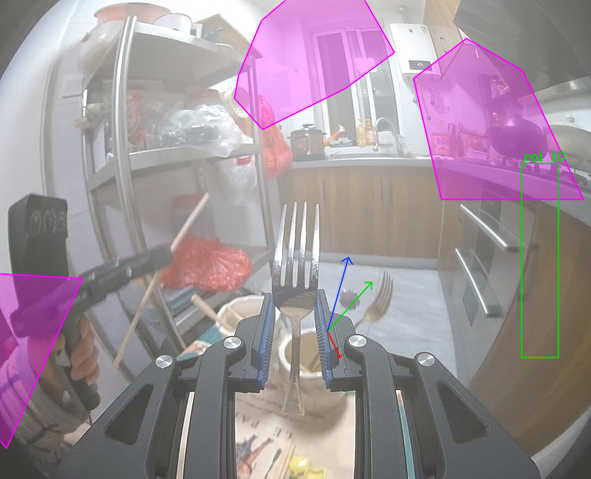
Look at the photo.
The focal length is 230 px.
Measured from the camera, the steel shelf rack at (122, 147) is 334 mm away.
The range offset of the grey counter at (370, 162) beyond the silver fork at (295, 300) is 1231 mm.
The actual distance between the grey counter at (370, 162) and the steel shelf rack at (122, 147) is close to 1352 mm.
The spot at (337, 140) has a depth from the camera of 1949 mm.
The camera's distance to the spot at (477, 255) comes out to 667 mm.
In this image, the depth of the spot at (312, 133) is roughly 1556 mm.
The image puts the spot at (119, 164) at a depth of 340 mm.
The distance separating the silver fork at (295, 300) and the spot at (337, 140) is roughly 2127 mm.
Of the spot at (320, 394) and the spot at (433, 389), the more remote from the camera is the spot at (320, 394).
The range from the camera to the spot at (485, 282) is 561 mm.
